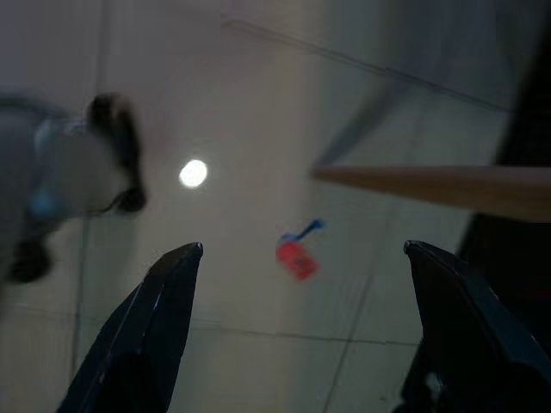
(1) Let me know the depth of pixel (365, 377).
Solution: 86 cm
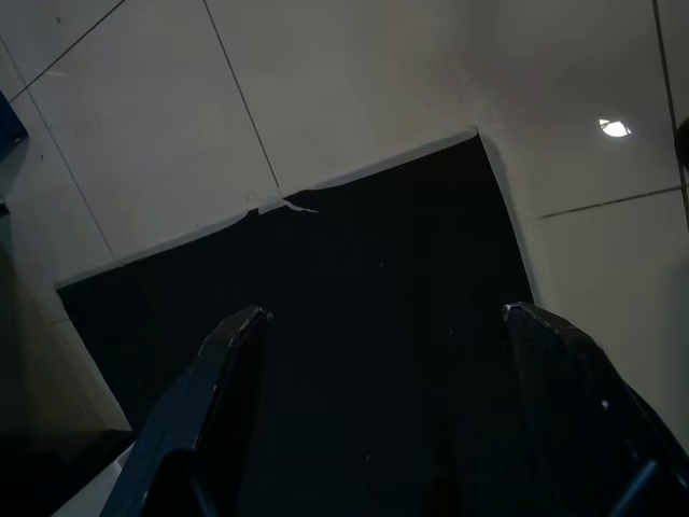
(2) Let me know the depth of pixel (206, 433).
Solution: 7 cm
